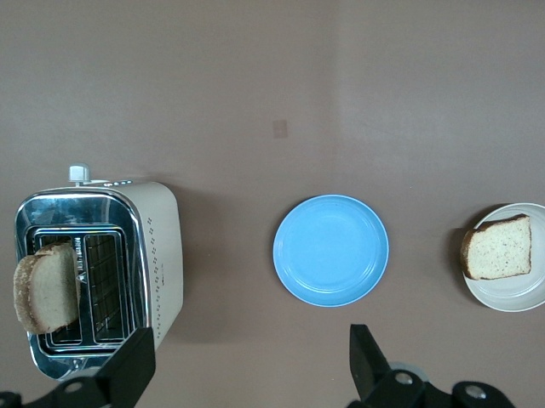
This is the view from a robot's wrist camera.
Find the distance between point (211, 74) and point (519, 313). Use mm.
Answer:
Straight line: 701 millimetres.
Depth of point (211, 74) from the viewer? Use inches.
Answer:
Depth: 21.2 inches.
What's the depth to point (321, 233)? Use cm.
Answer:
57.4 centimetres, roughly.
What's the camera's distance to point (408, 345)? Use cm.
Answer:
About 61.4 centimetres.
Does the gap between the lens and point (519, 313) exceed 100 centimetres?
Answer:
nope
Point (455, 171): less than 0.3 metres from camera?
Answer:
nope
